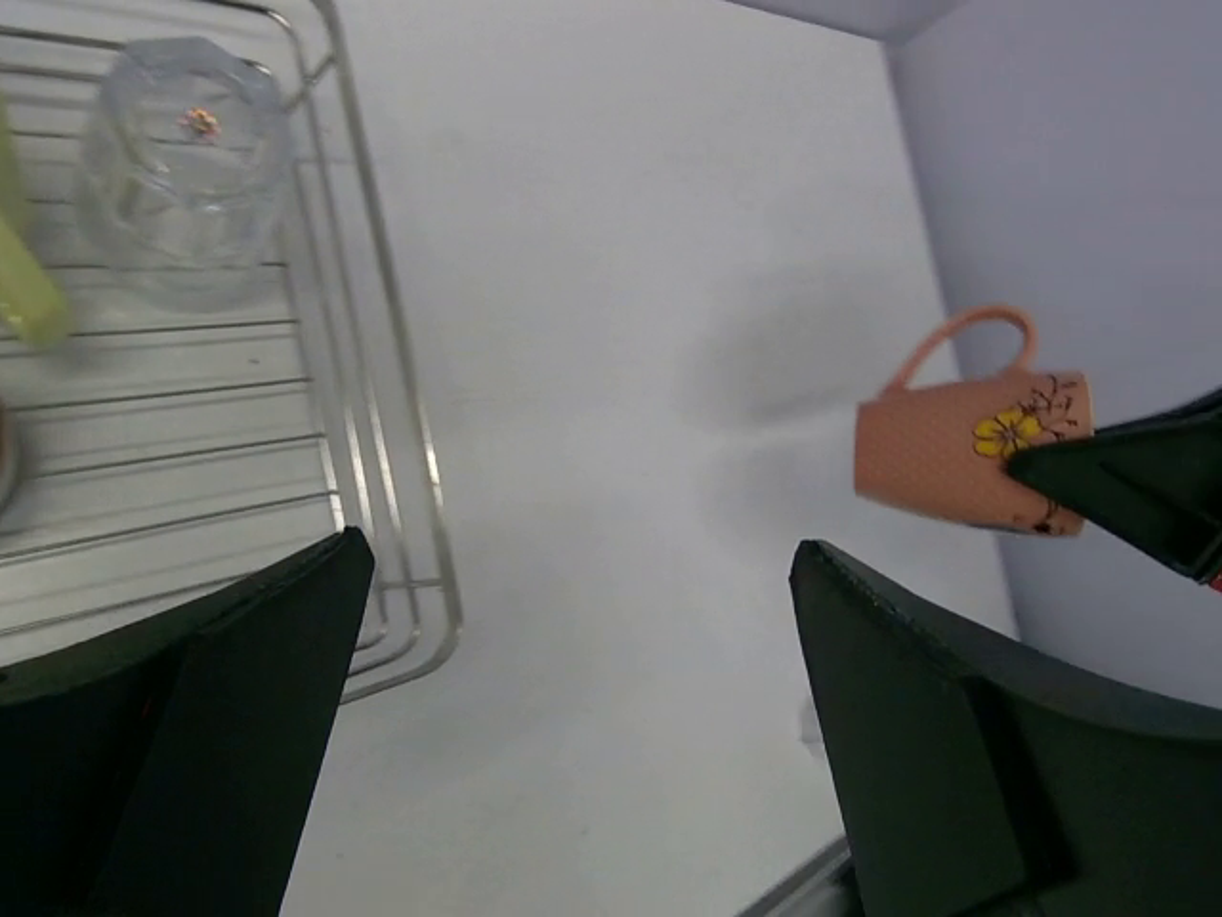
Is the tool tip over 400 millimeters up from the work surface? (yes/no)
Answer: No
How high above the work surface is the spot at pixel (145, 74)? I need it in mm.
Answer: About 114 millimeters
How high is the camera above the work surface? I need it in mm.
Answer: About 412 millimeters
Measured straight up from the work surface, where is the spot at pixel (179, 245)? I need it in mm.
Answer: About 70 millimeters
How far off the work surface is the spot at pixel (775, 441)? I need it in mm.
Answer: About 0 millimeters
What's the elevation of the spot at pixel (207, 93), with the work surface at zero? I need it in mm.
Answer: About 113 millimeters
